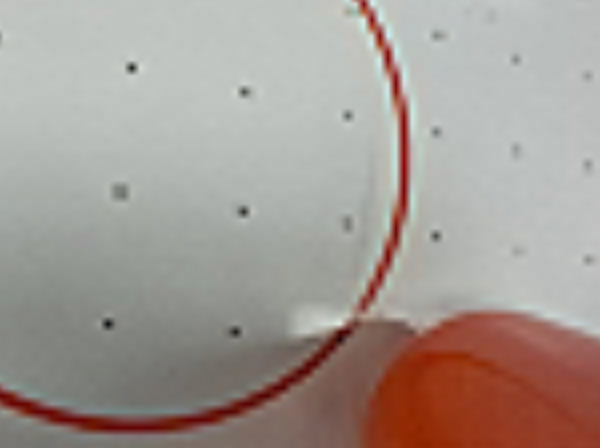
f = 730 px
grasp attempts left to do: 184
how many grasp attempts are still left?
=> 184 grasp attempts
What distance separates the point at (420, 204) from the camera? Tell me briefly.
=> Maybe 17.4 centimeters.
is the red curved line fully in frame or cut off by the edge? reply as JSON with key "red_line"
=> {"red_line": "cut off"}
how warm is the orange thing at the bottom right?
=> Can't tell from a photo.
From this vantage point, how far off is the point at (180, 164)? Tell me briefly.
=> Somewhere near 14.8 centimeters.
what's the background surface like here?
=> It's a pale grey surface with small dark dots spaced across it.
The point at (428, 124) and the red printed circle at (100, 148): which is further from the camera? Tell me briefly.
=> The point at (428, 124), by depth.
